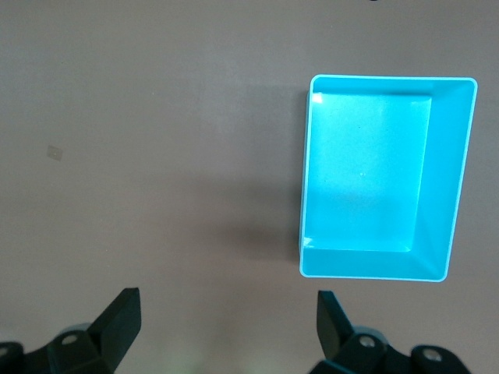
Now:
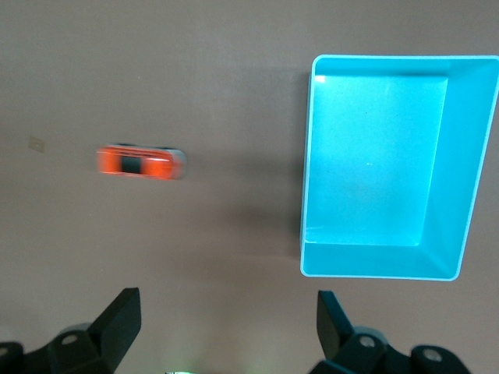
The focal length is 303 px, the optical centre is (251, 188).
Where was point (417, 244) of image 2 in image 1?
[409, 250]
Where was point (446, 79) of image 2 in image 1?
[430, 98]
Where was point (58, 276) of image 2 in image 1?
[67, 279]
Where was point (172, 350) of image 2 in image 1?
[174, 354]
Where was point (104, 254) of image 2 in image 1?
[113, 258]
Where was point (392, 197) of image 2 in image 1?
[384, 205]
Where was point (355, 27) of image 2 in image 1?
[348, 52]
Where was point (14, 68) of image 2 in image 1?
[39, 83]
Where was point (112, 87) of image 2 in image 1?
[128, 102]
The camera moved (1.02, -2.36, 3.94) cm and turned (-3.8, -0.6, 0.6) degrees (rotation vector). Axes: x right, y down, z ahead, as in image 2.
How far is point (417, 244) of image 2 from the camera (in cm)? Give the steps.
Match in image 1: (409, 250)
Lens distortion: small
With the camera's turn undone = (409, 250) rotated by (3.8, 0.6, -0.6) degrees = (412, 228)
Parallax in y = 228 − 244 = -16 px
Pixels from centre = 228 − 188 = 40 px
Depth = (focal length × move down − pixels from centre × move ahead) ÷ parallax = (303 × (-2.36) − 40 × 3.94) ÷ (-16) = (-715.08 − 157.6) ÷ (-16) = -872.68 ÷ (-16) = 54.5 cm
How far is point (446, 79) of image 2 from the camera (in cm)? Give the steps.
Match in image 1: (430, 98)
Lens distortion: small
With the camera's turn undone = (430, 98) rotated by (3.8, 0.6, -0.6) degrees = (437, 73)
Parallax in x = 437 − 446 = -9 px, too small to triangulate
Depth ≈ 47.0 cm
